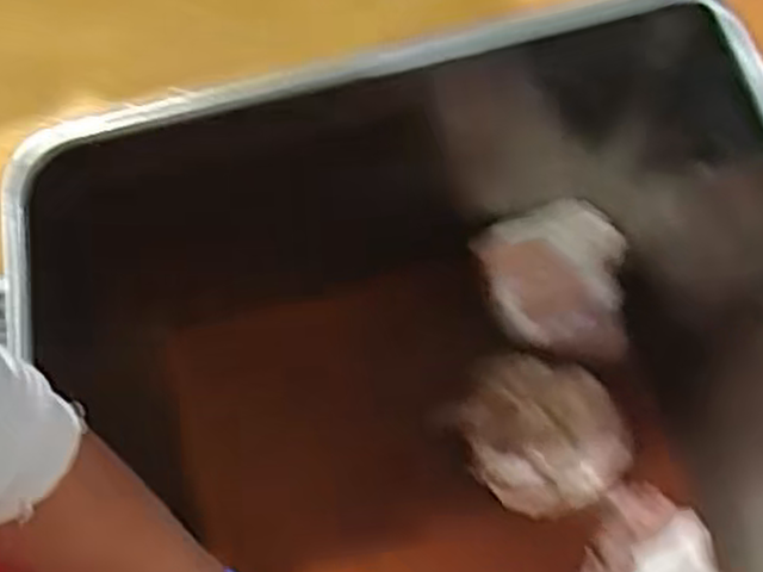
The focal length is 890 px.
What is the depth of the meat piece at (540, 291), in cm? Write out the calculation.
Endpoints: (561, 199), (561, 356)
Real size ≈ 20.3 cm
Size in the image = 356 - 199 = 157 px
Depth = focal length × real size / size in the image = 890 × 20.3 / 157 = 115.1 cm
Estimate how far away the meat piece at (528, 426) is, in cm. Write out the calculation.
Endpoints: (447, 422), (627, 423)
Real size ≈ 22.6 cm
Size in the image = √((627 - 447)² + (423 - 422)²) = 180 px
Depth = focal length × real size / size in the image = 890 × 22.6 / 180 = 111.7 cm
